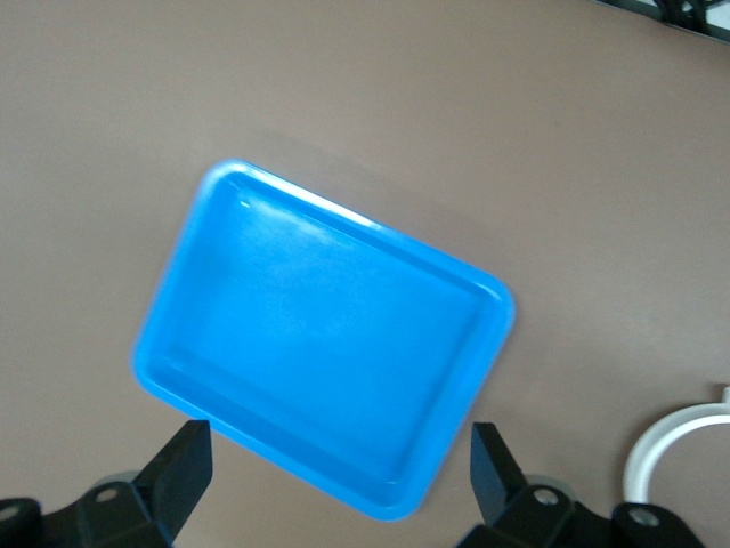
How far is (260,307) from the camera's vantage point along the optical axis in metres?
0.47

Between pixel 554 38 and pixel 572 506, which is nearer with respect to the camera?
pixel 572 506

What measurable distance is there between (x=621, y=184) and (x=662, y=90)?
9.2 cm

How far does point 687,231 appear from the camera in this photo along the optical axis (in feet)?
1.34

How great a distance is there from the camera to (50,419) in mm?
511

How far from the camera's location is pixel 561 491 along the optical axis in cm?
10.7

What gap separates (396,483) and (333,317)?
0.18m

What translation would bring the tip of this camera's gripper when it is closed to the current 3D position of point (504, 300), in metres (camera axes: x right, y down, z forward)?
(0.136, -0.042, 0.242)

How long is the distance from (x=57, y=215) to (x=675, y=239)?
650 mm

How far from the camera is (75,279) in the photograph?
0.50 metres

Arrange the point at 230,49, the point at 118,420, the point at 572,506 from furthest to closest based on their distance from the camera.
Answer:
the point at 118,420
the point at 230,49
the point at 572,506

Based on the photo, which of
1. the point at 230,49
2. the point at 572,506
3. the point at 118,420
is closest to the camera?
the point at 572,506

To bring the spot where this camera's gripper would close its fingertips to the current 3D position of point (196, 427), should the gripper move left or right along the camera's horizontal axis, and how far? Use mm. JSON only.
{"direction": "left", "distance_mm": 45}

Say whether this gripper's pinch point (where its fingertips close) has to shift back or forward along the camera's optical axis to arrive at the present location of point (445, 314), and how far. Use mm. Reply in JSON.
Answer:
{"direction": "forward", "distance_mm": 278}

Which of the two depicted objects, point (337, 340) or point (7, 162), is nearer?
point (337, 340)

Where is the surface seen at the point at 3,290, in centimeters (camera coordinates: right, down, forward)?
(-42.7, 1.4, 51.3)

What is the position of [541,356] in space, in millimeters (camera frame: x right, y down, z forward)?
(169, 76, 431)

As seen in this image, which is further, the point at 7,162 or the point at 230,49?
the point at 7,162

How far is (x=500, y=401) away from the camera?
439 millimetres

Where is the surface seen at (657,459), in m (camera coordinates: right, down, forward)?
(0.276, 0.173, 0.419)

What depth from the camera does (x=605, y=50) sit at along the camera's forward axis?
41.3cm

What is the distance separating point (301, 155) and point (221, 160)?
8.8 centimetres

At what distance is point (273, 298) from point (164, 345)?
0.440 feet

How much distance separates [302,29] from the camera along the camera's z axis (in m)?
0.45

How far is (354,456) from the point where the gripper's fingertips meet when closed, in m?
0.32

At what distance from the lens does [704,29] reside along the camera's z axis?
0.39 metres

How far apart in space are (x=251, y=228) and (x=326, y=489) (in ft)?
0.91
